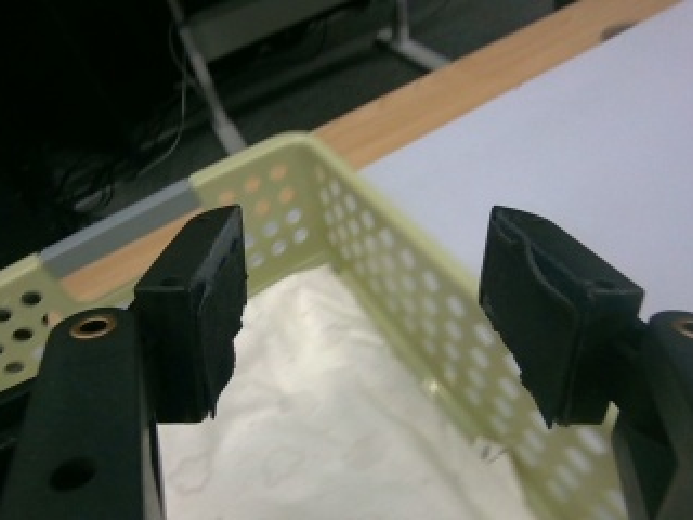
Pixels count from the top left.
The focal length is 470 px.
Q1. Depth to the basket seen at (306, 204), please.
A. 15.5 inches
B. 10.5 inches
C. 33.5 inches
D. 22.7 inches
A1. B.

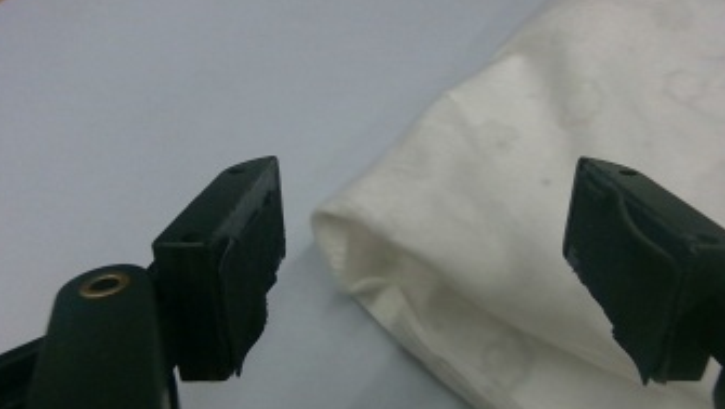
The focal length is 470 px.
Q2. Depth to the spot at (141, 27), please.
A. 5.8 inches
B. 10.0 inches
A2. B.

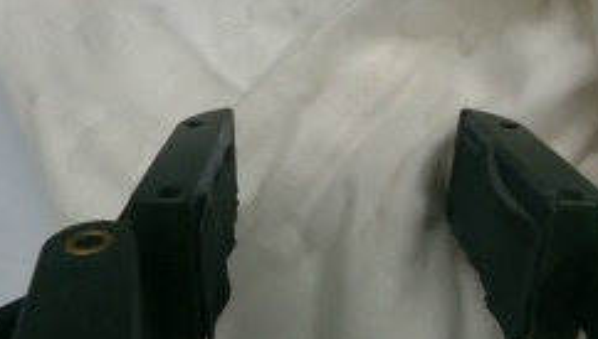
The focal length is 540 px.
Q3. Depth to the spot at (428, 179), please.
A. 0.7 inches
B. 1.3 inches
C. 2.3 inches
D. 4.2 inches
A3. D.

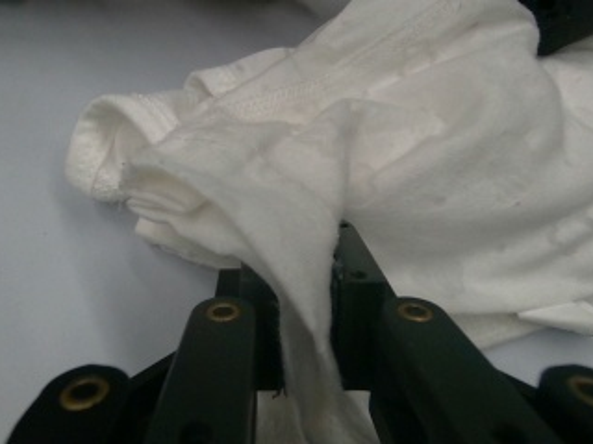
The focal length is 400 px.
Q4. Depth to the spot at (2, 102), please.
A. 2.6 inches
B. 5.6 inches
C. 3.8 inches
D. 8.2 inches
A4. B.

